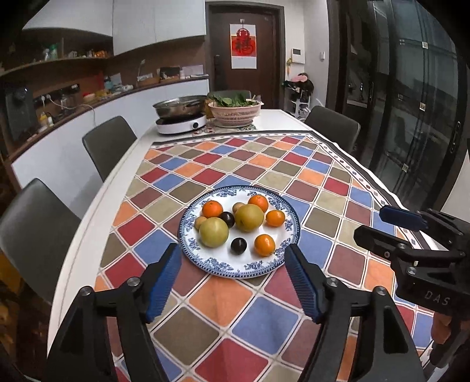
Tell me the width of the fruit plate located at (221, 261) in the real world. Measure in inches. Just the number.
8.4
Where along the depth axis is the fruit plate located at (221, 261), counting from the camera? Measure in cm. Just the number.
26.5
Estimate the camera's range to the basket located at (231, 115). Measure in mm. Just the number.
717
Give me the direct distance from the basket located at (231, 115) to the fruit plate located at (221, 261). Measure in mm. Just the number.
641
